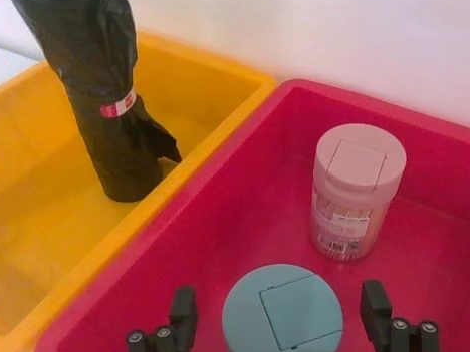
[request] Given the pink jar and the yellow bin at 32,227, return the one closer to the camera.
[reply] the pink jar
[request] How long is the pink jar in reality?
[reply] around 88 mm
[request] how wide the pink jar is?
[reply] around 44 mm
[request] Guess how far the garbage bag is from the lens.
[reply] around 189 mm
